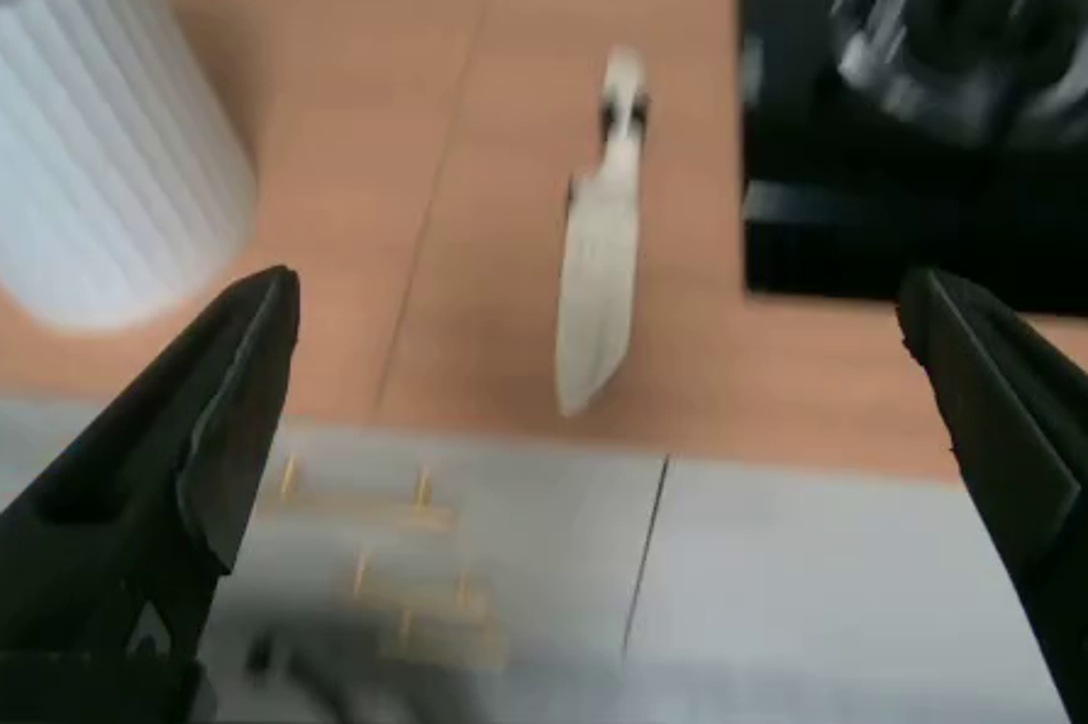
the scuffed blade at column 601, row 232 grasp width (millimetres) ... 37
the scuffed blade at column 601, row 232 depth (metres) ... 0.443
